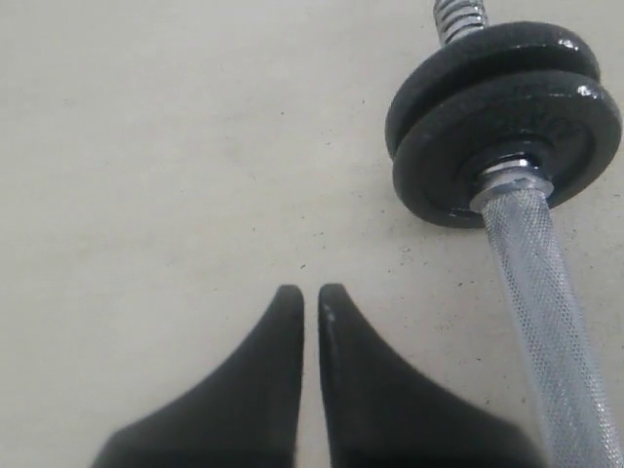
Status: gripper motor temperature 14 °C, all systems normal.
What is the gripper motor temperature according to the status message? The gripper motor temperature is 14 °C.
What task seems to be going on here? Possibly reaching for a dumbbell
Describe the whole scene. A dumbbell with a silver textured handle and two black weight plates in view lies on a plain, pale surface at the right. Part of the dumbbell runs out of the frame. Two dark gripper fingers reach in from the bottom, and the rest of the surface is mostly bare, with a few small specks.
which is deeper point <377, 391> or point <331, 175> point <331, 175>
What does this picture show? It shows part of a dumbbell with black plates and a metal handle on a pale surface, with two dark gripper fingers in front.
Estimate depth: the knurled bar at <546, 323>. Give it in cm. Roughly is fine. 18 centimetres
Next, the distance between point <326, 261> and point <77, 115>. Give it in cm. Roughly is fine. 19 centimetres
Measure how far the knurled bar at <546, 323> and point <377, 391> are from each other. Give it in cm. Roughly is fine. 13 centimetres
